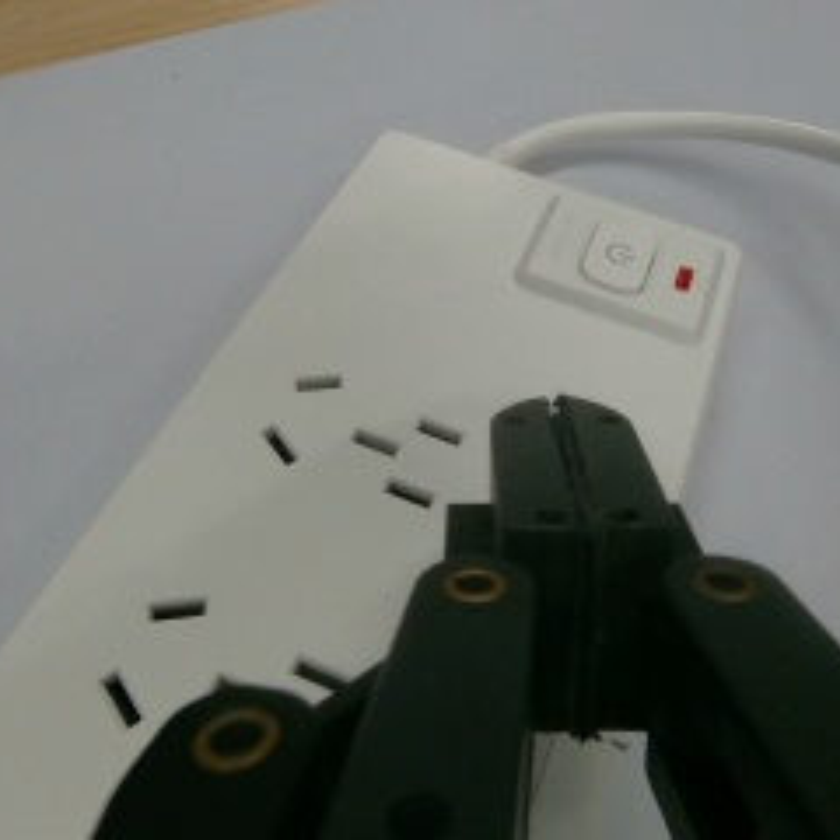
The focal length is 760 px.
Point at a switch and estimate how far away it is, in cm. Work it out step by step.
Position in the image: (621, 246)
Opposite edges: (588, 246), (648, 264)
Apparent size = √((648 − 588)² + (264 − 246)²) = 63 px
Actual size ≈ 1.3 cm
Distance from the camera = focal length × actual size ÷ apparent size = 760 × 1.3 ÷ 63 = 15.7 cm
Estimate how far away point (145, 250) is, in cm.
17.8
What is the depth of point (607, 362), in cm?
14.1
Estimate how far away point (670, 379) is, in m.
0.14
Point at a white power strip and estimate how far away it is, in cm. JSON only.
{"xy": [477, 288], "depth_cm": 14.8}
